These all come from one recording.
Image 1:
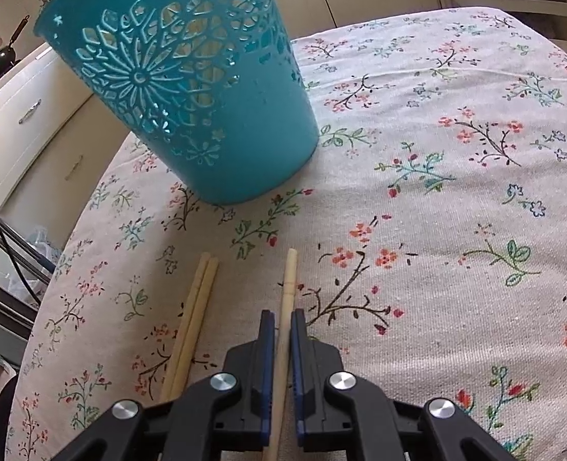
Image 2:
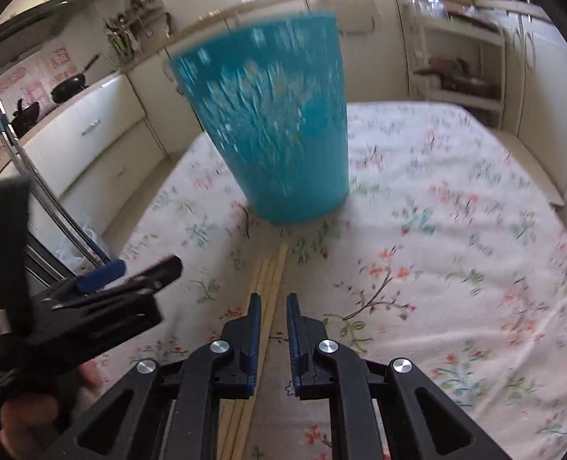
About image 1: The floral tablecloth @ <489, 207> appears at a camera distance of 4.8 inches.
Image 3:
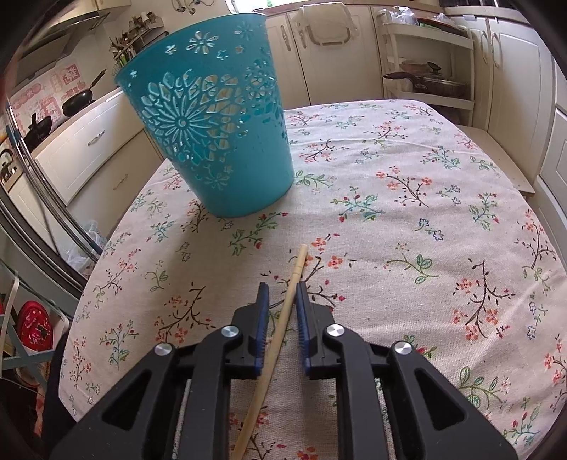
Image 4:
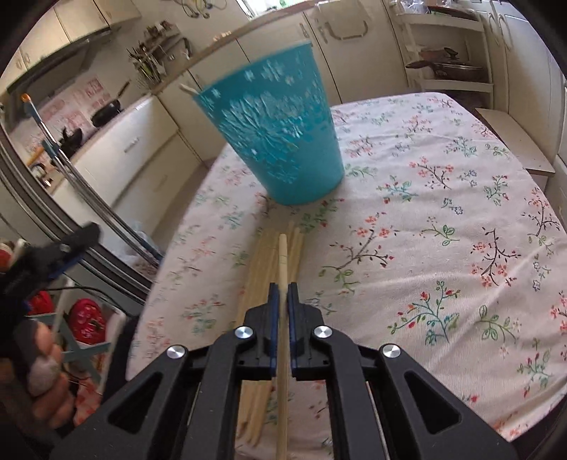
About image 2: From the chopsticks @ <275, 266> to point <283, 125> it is 4.0 inches.
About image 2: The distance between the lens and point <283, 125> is 5.3 inches.
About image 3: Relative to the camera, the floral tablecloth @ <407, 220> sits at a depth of 5.6 inches.
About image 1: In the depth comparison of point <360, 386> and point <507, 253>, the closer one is point <360, 386>.
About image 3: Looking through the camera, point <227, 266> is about 6.2 inches away.
